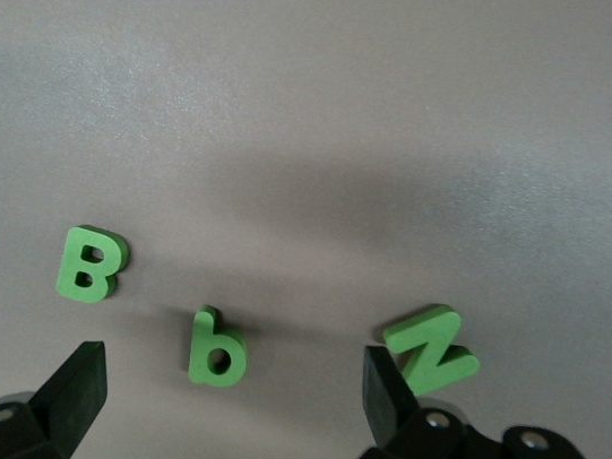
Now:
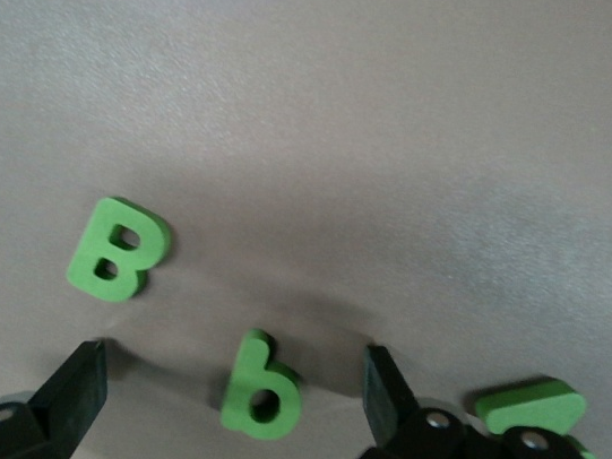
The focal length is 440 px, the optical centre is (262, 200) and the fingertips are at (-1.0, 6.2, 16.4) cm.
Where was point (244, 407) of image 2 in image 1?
[204, 365]
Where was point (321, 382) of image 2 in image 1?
[261, 336]
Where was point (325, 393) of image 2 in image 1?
[265, 344]
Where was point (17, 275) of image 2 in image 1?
[22, 295]
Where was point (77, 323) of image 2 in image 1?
[72, 323]
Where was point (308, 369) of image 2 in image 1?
[249, 327]
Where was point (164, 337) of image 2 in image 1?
[137, 322]
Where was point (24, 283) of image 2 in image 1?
[28, 300]
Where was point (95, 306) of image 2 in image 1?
[82, 308]
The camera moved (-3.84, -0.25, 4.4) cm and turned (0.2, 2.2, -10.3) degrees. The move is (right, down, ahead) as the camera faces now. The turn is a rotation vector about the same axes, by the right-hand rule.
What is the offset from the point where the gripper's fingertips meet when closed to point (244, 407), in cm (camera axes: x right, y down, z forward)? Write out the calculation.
In image 1: (204, 365)
Lens distortion: small
Corrected for the turn = (204, 365) rotated by (-0.2, -2.2, 10.3) degrees = (158, 353)
Shift in x = 158 - 244 = -86 px
Pixels from centre = 158 - 262 = -104 px
Depth = (focal length · move right - pixels from centre · move ahead) / shift = (440 · (-3.84) - (-104) · 4.4) / (-86) = (-1689.6 - (-457.6)) / (-86) = -1232 / (-86) = 14.3 cm
Right of the camera = (x - centre x) · depth / focal length = (244 - 262) · 14.3 / 440 = -0.6 cm
Down from the camera = (y - centre y) · depth / focal length = (407 - 200) · 14.3 / 440 = 6.7 cm
Offset = (right, down, depth) - fingertips = (-0.6, 6.7, 14.3) - (-1.0, 6.2, 16.4) = (0.4, 0.5, -2.1) cm
Between the fingers? yes
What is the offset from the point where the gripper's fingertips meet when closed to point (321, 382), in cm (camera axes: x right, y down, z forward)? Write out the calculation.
In image 1: (261, 336)
Lens distortion: small
Corrected for the turn = (261, 336) rotated by (-0.2, -2.2, 10.3) degrees = (220, 334)
Shift in x = 220 - 321 = -101 px
Pixels from centre = 220 - 262 = -42 px
Depth = (focal length · move right - pixels from centre · move ahead) / shift = (440 · (-3.84) - (-42) · 4.4) / (-101) = (-1689.6 - (-184.8)) / (-101) = -1504.8 / (-101) = 14.9 cm
Right of the camera = (x - centre x) · depth / focal length = (321 - 262) · 14.9 / 440 = 2.0 cm
Down from the camera = (y - centre y) · depth / focal length = (382 - 200) · 14.9 / 440 = 6.2 cm
Offset = (right, down, depth) - fingertips = (2.0, 6.2, 14.9) - (-1.0, 6.2, 16.4) = (3.0, 0.0, -1.5) cm
Between the fingers? maybe
